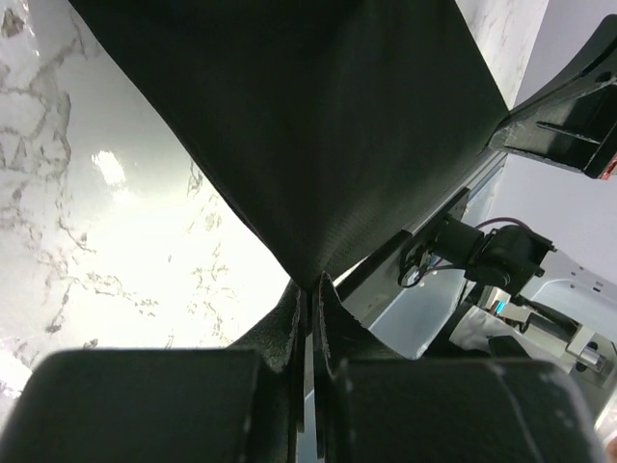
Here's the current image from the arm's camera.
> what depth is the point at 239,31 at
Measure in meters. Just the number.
0.157
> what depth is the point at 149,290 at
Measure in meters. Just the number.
0.212
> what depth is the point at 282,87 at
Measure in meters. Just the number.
0.165
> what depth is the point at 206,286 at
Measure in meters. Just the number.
0.248
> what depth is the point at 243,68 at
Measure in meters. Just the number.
0.155
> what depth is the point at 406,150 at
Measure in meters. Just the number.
0.202
